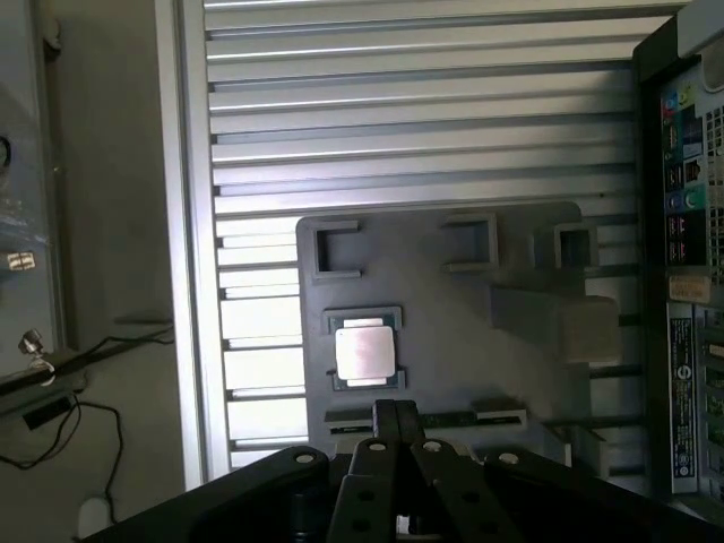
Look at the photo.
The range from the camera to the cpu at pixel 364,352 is 12.5 inches.
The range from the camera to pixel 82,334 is 45.3 inches.
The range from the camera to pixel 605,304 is 7.7 inches.
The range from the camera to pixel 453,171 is 13.3 inches.
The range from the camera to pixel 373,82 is 13.3 inches.
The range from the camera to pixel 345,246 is 13.1 inches.
